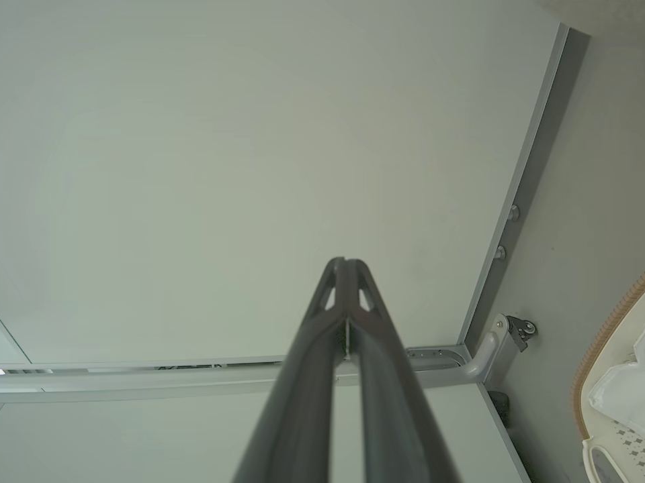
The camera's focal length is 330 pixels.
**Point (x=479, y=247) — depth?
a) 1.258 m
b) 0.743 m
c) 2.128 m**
b

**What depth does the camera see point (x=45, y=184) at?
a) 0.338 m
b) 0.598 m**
b

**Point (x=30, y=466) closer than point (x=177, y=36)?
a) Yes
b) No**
b

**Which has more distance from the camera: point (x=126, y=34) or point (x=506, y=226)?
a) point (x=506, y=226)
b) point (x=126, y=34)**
a

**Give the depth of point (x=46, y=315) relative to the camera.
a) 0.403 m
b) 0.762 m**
b

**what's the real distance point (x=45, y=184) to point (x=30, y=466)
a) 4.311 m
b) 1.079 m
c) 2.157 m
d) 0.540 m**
d

